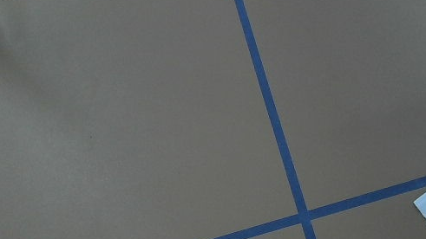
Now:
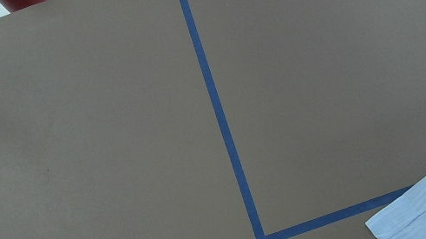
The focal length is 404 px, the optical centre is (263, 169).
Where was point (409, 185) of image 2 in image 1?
out of view
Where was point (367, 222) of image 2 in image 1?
[416, 201]
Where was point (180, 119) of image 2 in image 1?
[223, 89]
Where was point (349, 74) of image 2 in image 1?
[401, 47]
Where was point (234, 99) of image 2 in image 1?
[279, 70]
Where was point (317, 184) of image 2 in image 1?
[364, 160]
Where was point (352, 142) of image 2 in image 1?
[402, 117]
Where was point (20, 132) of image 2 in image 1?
[63, 98]
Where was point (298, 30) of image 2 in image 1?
[348, 0]
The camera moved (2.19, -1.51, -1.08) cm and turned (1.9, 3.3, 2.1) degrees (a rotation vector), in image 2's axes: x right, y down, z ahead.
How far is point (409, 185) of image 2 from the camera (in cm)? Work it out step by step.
Same point in image 1: out of view, so can't triangulate
Estimated depth ≈ 42.3 cm
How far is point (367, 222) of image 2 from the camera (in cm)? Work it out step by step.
Same point in image 1: (416, 201)
Lens distortion: small
Corrected for the turn = (416, 201) rotated by (-1.9, -3.3, -2.1) degrees = (392, 209)
Disparity in x = 392 - 367 = 25 px
Pixels from centre = 392 - 263 = 129 px
Depth = (focal length · move right - pixels from centre · move ahead) / disparity = (404 · 2.19 - 129 · (-1.08)) / 25 = (884.76 - (-139.32)) / 25 = 1024.08 / 25 = 41.0 cm
